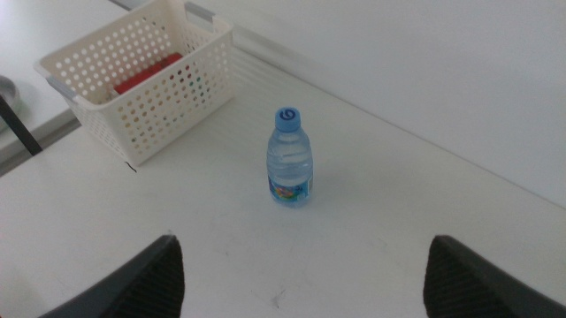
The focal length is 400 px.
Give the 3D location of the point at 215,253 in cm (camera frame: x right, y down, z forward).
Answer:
(-9.3, 13.0, 55.0)

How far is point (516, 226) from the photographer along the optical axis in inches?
22.76

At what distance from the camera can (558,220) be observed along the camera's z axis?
0.583 m

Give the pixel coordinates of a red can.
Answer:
(145,72)

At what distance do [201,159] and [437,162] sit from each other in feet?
1.276

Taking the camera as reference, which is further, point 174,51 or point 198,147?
point 174,51

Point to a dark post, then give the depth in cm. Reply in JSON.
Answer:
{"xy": [16, 119], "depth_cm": 60.6}

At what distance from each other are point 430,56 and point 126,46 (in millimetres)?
495

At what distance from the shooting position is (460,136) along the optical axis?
2.063 ft

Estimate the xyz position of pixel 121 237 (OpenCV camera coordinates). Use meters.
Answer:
(-0.228, 0.111, 0.568)

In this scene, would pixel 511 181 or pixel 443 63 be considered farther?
pixel 511 181

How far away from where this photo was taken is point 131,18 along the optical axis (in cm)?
67.0

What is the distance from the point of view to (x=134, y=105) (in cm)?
55.8

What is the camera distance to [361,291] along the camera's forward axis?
0.516 meters

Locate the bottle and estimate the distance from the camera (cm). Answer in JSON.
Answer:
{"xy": [290, 159], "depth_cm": 50.4}

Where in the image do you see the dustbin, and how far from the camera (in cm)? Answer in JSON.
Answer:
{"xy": [164, 111], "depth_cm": 61.7}

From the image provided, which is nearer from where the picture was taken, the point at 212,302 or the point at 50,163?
the point at 212,302

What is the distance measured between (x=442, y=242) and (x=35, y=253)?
23.47 inches

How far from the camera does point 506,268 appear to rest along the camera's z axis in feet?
1.759

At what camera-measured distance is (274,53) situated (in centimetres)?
80.3

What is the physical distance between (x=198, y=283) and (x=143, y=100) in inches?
10.36
